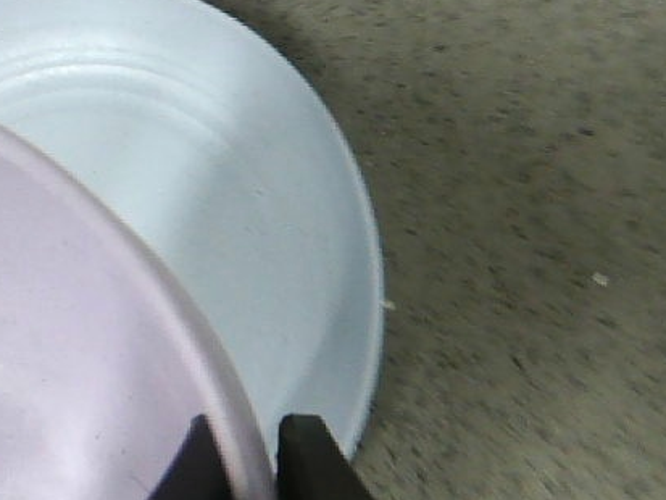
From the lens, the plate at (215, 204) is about 271mm away.
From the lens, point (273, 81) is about 266mm away.
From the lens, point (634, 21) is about 289mm away.
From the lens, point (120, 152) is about 276mm away.
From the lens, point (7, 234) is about 137mm away.
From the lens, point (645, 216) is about 270mm away.
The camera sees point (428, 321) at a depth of 267mm.
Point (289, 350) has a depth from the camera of 257mm.
